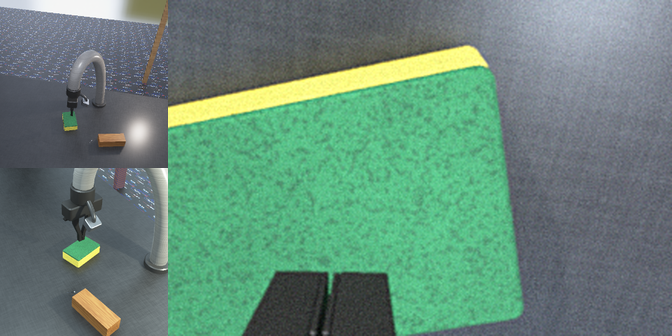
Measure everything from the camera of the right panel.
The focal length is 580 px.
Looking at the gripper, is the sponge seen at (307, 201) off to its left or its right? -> left
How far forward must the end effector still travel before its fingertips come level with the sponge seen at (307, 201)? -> 4.6 cm
